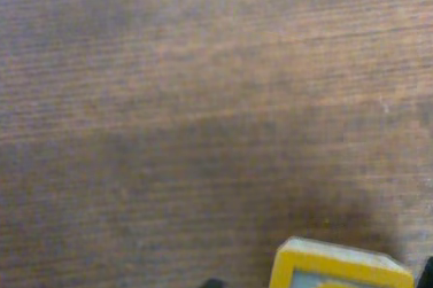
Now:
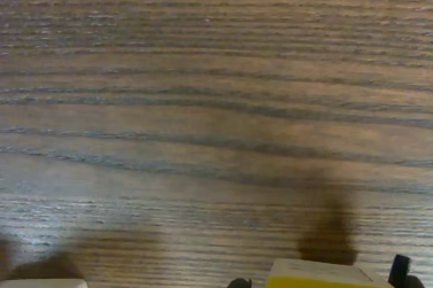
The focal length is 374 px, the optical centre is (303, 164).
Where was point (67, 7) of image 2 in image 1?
out of view
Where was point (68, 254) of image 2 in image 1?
out of view
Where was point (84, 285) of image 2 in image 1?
out of view
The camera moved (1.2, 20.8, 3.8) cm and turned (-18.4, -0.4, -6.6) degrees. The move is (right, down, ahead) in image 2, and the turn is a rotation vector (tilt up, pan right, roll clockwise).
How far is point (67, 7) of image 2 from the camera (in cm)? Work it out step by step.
Match in image 1: out of view, so can't triangulate
Depth ~ 10.9 cm
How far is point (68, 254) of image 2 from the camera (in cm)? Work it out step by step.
Match in image 1: out of view, so can't triangulate
Depth ~ 12.3 cm
